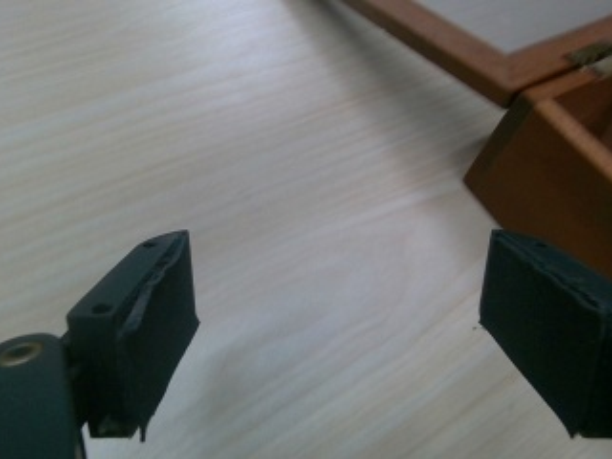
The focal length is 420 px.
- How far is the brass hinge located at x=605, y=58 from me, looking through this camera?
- About 155mm from the camera.
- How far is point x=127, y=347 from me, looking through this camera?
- About 64mm from the camera.
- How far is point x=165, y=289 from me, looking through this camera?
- About 77mm from the camera.
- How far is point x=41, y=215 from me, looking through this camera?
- About 162mm from the camera.
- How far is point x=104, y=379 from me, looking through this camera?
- About 63mm from the camera.
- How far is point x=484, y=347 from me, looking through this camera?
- About 149mm from the camera.
